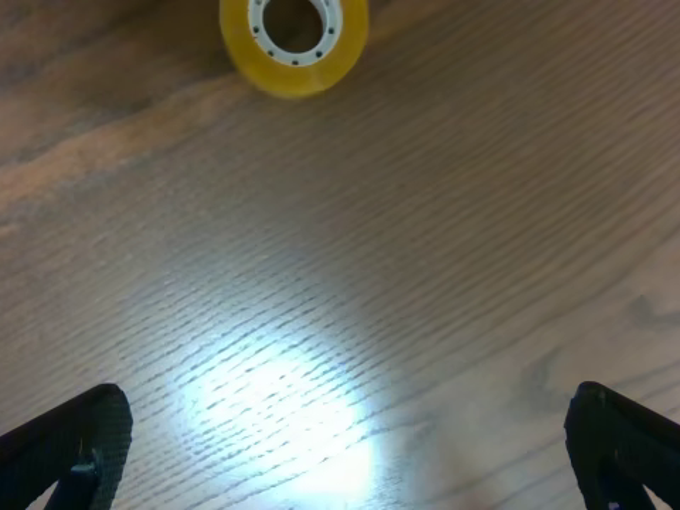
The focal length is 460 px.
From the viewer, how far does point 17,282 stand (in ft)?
0.613

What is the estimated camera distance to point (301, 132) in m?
0.196

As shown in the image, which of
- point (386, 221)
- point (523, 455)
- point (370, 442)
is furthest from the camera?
point (523, 455)

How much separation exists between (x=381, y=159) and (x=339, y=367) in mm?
101

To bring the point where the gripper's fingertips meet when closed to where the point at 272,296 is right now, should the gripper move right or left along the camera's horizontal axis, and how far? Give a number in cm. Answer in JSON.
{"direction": "left", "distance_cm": 3.1}

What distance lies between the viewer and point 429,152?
0.209 meters

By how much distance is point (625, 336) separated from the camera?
0.255 metres

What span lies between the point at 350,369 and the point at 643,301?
0.168 metres

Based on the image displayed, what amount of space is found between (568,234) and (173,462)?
0.736 feet

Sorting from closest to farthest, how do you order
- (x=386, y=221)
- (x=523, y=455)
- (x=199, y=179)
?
(x=199, y=179)
(x=386, y=221)
(x=523, y=455)

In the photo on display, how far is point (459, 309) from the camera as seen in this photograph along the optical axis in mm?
230

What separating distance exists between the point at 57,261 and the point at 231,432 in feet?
0.358

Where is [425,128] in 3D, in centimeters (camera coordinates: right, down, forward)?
(3.9, -5.7, 20.7)

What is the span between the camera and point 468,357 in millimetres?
237

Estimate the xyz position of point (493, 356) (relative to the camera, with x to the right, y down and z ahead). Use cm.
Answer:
(8.0, 5.3, 24.0)

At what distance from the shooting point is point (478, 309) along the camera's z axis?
0.762 ft

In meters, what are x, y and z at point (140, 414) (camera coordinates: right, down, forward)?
(-0.091, 0.073, 0.209)

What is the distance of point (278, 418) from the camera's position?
22.3cm

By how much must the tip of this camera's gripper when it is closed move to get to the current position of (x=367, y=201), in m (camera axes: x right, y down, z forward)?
(0.012, -0.059, 0.114)

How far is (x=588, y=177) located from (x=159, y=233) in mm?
206

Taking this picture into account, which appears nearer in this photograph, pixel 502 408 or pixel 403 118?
pixel 403 118

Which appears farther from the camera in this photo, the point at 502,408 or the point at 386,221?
the point at 502,408

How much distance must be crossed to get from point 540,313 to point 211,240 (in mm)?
170

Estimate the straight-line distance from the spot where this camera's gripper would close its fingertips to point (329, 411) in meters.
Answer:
0.139

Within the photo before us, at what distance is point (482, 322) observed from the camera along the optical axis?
234 mm

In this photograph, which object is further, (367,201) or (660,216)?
(660,216)

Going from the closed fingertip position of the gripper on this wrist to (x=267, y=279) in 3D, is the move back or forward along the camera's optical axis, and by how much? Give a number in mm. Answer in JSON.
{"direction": "forward", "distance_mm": 112}
